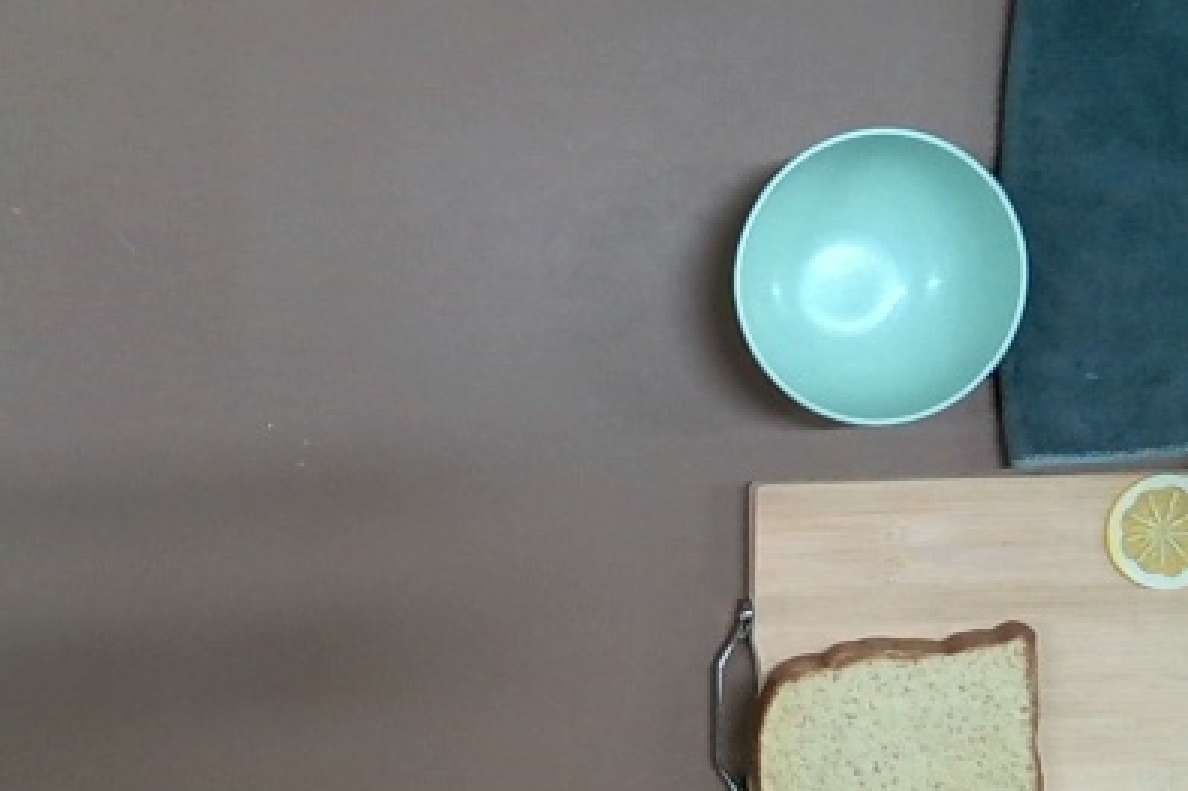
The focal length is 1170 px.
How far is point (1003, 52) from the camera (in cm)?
56.5
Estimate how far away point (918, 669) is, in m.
0.57
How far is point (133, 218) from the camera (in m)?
0.57
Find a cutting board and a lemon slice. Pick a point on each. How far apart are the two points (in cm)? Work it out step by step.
Cutting board: pixel (903, 557), depth ≈ 58.1 cm
Lemon slice: pixel (1165, 521), depth ≈ 57.6 cm
Offset across the image ≈ 13.1 cm
Depth offset = 58.1 - 57.6 = 0.5 cm
Distance = sqrt(offset across the image^2 + depth offset^2) = sqrt(13.1^2 + 0.5^2) = 13.1 cm
